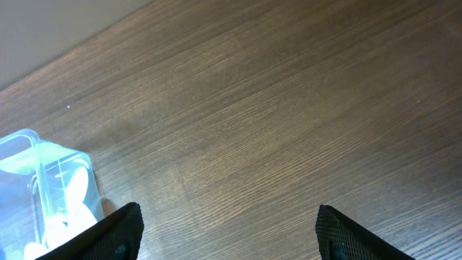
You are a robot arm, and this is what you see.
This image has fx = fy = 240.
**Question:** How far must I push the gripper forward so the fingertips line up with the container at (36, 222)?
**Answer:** 18 cm

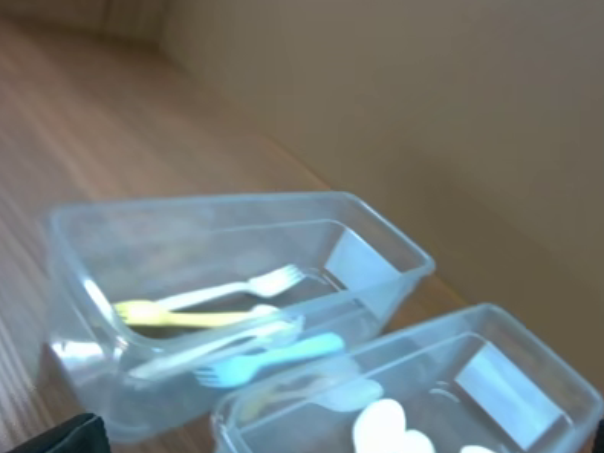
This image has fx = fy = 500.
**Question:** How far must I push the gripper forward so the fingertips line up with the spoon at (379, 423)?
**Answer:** 23 cm

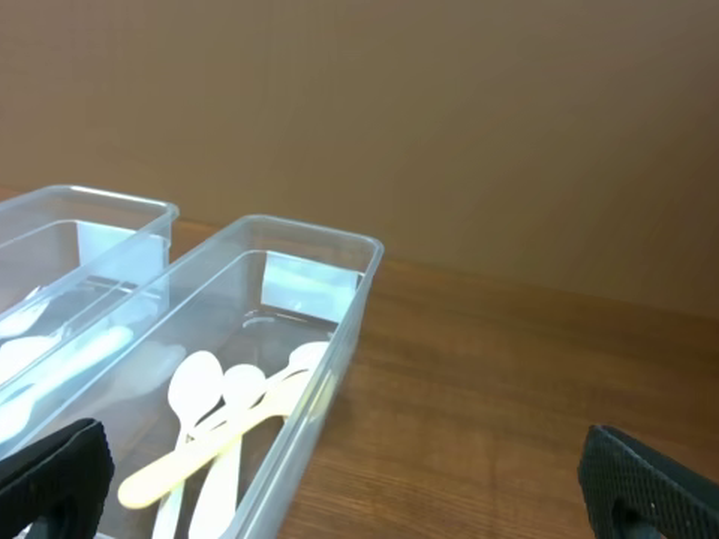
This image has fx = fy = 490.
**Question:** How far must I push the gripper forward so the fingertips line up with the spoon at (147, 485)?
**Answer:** 12 cm

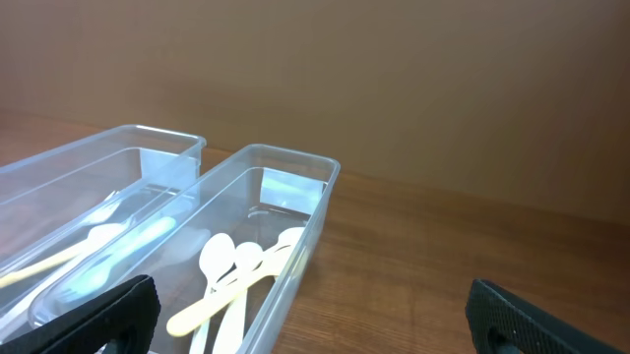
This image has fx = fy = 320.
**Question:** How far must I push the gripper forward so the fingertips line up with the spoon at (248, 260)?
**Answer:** 21 cm

